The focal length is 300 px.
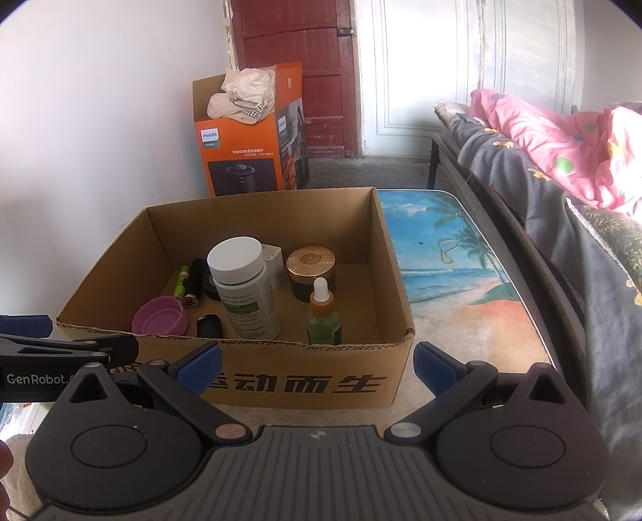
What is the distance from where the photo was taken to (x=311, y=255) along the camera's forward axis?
341 millimetres

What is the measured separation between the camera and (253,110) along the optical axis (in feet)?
3.56

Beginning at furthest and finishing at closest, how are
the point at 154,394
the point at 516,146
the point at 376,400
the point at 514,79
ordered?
the point at 514,79
the point at 516,146
the point at 376,400
the point at 154,394

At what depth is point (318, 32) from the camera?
4.525 feet

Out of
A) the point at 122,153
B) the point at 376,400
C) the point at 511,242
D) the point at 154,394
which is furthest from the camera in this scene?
the point at 122,153

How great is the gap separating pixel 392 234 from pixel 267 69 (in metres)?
1.29

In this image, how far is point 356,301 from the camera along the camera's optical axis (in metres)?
0.34

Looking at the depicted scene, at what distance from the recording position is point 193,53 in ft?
3.70

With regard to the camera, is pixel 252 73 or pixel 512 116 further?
pixel 252 73

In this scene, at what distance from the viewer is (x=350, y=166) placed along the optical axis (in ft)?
5.92

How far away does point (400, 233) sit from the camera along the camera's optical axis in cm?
43.9

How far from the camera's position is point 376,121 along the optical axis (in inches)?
68.03

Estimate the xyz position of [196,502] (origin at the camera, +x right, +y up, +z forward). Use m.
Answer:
(-0.019, -0.036, 0.034)

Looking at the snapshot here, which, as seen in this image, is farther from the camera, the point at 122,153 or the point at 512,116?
the point at 122,153

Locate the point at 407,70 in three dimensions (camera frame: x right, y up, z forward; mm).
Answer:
(538, 1233, 1466)

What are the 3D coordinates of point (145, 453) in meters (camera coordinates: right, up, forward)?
(-0.033, -0.035, 0.042)

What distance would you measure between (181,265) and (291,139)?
1.11 metres

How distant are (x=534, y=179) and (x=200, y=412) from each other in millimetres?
632

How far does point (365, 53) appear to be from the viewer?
4.704ft

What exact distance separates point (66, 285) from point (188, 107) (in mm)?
1018

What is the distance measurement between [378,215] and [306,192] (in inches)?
3.74

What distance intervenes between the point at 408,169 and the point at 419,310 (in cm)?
163.7

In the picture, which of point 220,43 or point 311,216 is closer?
point 311,216
